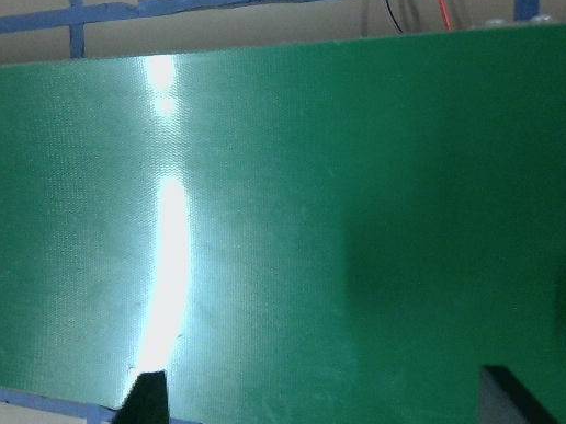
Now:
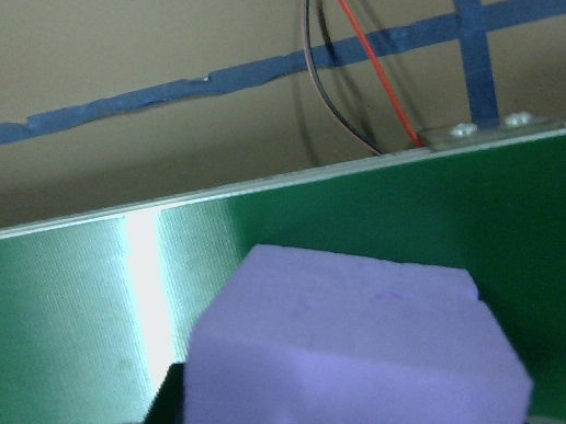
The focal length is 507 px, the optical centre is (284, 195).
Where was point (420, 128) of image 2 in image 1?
hidden
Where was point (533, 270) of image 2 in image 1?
[530, 139]
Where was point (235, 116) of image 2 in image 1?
[309, 23]
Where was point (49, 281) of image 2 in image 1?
[138, 100]
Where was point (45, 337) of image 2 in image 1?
[124, 147]
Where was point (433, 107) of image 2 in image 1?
hidden
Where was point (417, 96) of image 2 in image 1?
[468, 27]
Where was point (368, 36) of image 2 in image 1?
out of view
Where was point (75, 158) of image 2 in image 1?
[169, 40]
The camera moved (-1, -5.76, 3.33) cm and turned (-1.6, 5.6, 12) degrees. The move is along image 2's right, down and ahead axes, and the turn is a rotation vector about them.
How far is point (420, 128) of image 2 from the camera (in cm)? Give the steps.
Same point in image 1: hidden, so can't triangulate
Depth by eye ≈ 20.4 cm
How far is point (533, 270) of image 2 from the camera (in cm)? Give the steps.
Same point in image 1: (530, 139)
Lens distortion: small
Without the rotation = (530, 139) rotated by (1.6, -5.6, -12) degrees = (455, 84)
Disparity in y = 84 - 270 = -186 px
Pixels from centre = 84 - 195 = -111 px
Depth = (focal length * move down - pixels from centre * move ahead) / disparity = (507 * (-5.76) - (-111) * 3.33) / (-186) = (-2920.32 - (-369.63)) / (-186) = -2550.69 / (-186) = 13.7 cm
